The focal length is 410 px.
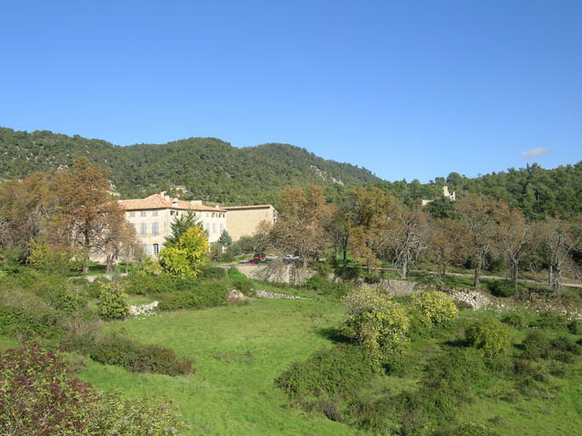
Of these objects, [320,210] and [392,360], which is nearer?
[392,360]

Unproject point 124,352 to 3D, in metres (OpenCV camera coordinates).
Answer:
(-6.65, 5.35, 16.16)

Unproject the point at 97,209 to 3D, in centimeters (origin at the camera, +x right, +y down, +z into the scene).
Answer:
(-1589, -71, 3332)

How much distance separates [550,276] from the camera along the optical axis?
32285mm

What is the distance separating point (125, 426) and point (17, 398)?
6.40 ft

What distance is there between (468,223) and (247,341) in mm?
25967

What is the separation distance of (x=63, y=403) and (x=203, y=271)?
86.7ft

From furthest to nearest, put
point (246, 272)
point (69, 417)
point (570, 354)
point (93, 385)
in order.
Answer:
point (246, 272), point (570, 354), point (93, 385), point (69, 417)

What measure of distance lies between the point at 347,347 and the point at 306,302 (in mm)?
13271

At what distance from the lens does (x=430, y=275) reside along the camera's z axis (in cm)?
3584

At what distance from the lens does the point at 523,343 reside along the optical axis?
20.4 meters

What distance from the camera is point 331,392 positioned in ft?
48.0

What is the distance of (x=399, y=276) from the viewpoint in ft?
119

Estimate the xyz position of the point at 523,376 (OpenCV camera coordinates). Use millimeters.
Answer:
(9269, 6303, 16415)

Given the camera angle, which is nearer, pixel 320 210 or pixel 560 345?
pixel 560 345

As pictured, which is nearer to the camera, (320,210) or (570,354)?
(570,354)

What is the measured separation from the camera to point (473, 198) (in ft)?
156

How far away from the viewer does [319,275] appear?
123ft

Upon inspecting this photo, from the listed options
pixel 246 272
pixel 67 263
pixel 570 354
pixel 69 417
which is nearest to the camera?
pixel 69 417

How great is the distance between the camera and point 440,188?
2968 inches

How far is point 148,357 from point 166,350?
914 millimetres

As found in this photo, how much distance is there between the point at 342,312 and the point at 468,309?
30.0 ft

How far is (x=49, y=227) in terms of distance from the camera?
33681 millimetres
